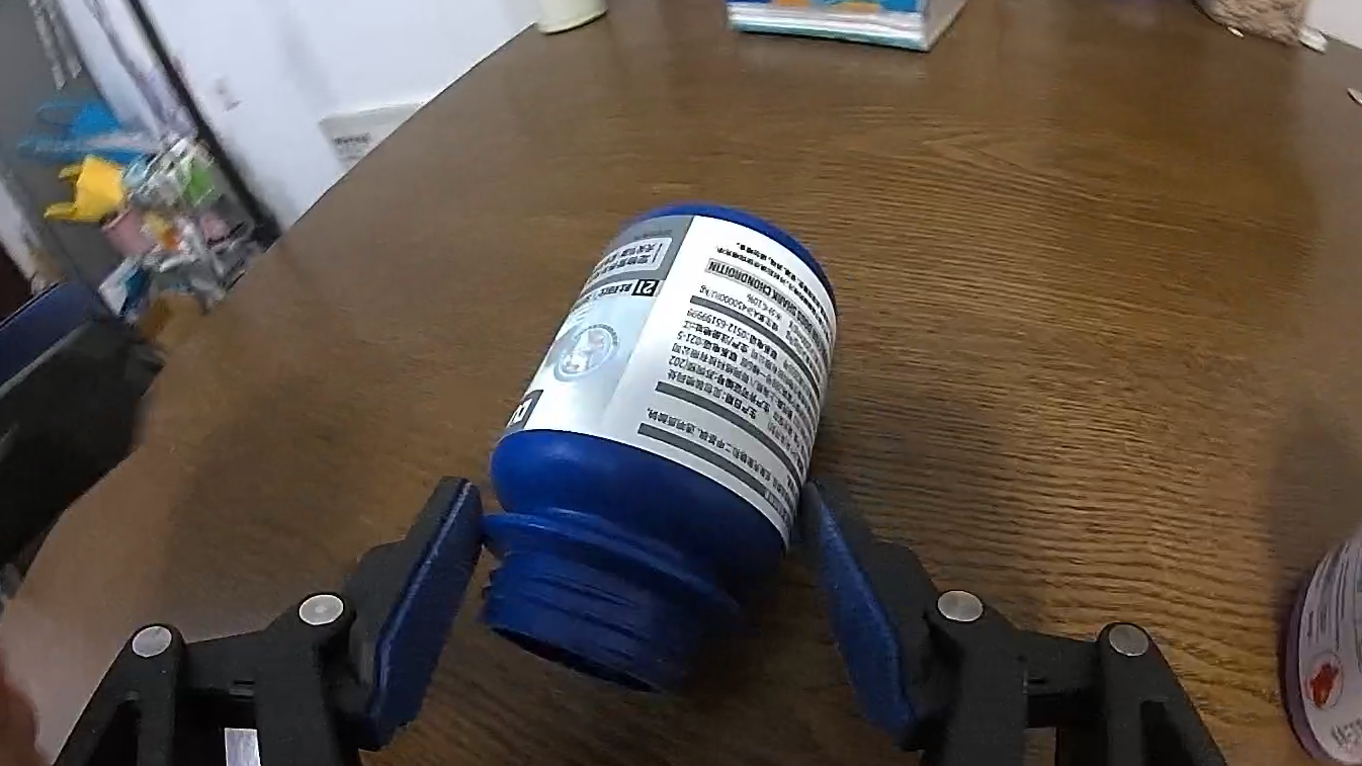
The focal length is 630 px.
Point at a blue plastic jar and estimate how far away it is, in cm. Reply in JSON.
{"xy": [681, 385], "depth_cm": 10.9}
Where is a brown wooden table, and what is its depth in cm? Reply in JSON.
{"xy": [1106, 263], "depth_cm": 17.0}
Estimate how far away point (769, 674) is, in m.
0.121
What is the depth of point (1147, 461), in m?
0.122
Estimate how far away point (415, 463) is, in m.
0.192
